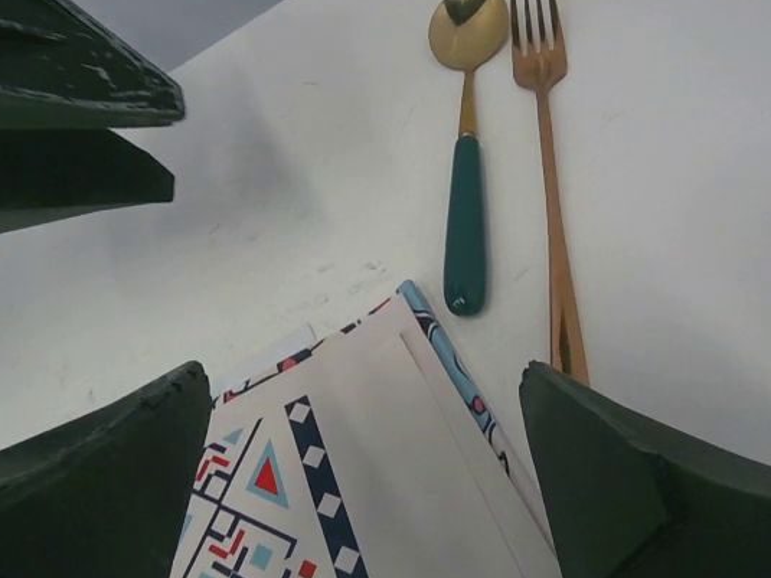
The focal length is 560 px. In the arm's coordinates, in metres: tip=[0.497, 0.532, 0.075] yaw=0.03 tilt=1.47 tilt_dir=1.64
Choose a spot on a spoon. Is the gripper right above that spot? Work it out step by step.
Spoon: at (470, 23)
Spot straight below the gripper: (416, 435)
Gap right in the picture ≈ 0.042 m
Gap up in the picture ≈ 0.190 m
Picture right, in the arm's axes = (cos(yaw), sin(yaw)) = (cos(0.03), sin(0.03)) = (1.000, 0.030)
Picture up, in the arm's axes = (-sin(yaw), cos(yaw)) = (-0.030, 1.000)
Move = gap right × picture right + gap up × picture up = 0.042 × (1.000, 0.030) + 0.190 × (-0.030, 1.000) = (0.036, 0.191) m
New position = tip + move = (0.497, 0.532) + (0.036, 0.191) = (0.533, 0.723) m
Length of the move = √(0.036² + 0.191²) = 0.194 m
Lined up (within 0.02 m)? 0.194 ≥ 0.02, so no
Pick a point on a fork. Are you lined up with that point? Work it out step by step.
Fork: at (539, 67)
Spot straight below the gripper: (416, 435)
Gap right in the picture ≈ 0.067 m
Gap up in the picture ≈ 0.161 m
Picture right, in the arm's axes = (cos(yaw), sin(yaw)) = (cos(0.03), sin(0.03)) = (1.000, 0.030)
Picture up, in the arm's axes = (-sin(yaw), cos(yaw)) = (-0.030, 1.000)
Move = gap right × picture right + gap up × picture up = 0.067 × (1.000, 0.030) + 0.161 × (-0.030, 1.000) = (0.062, 0.163) m
New position = tip + move = (0.497, 0.532) + (0.062, 0.163) = (0.559, 0.695) m
Length of the move = √(0.062² + 0.163²) = 0.174 m
Lined up (within 0.02 m)? 0.174 ≥ 0.02, so no
